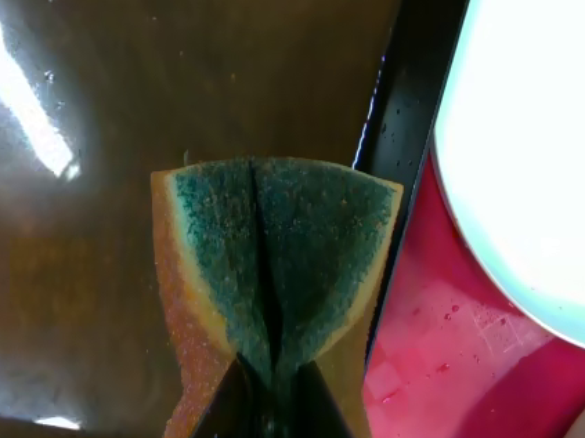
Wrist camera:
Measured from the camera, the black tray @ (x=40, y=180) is 14.2 centimeters away.
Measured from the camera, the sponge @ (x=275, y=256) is 9.5 centimeters away.
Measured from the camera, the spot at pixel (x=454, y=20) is 12.9 centimeters away.
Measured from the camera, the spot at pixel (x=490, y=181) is 16.8 centimeters away.
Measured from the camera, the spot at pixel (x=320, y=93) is 15.6 centimeters away.
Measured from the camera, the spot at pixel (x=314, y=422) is 6.3 centimeters away.
